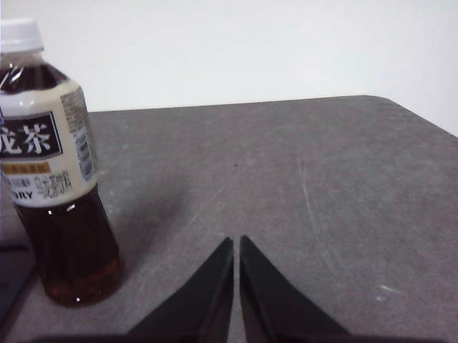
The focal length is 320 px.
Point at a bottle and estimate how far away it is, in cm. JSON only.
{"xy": [48, 160], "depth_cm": 19.8}
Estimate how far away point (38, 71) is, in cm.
19.1
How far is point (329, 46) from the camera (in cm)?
67.9
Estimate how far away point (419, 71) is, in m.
0.720
